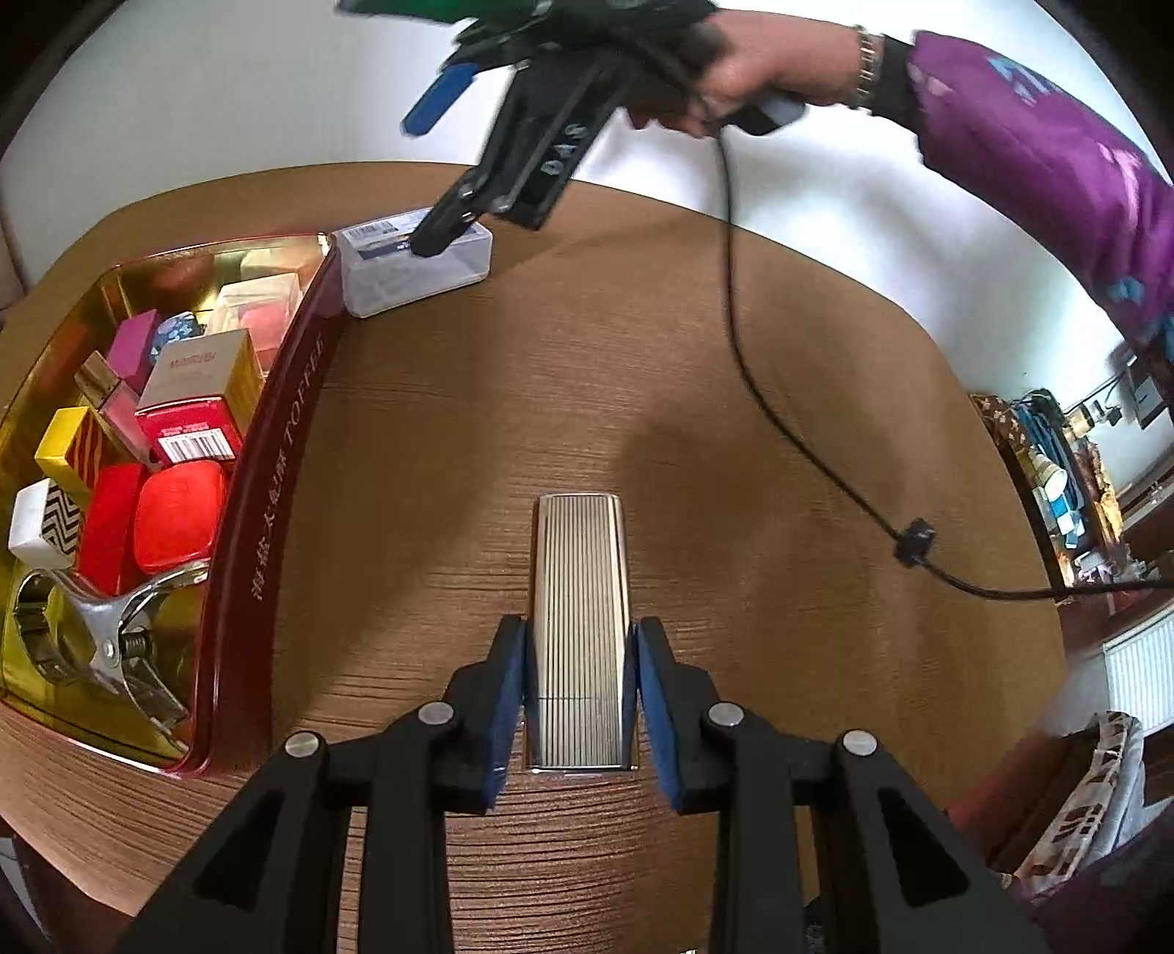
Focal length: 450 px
Question: dist the ribbed silver case at pixel <579, 624> to the brown wooden table at pixel <734, 410> in cm? Roughly is fine. Leave out the unit.
Answer: 19

Question: 6 cm of clearance, enough for the ribbed silver case at pixel <579, 624>?
Answer: Yep.

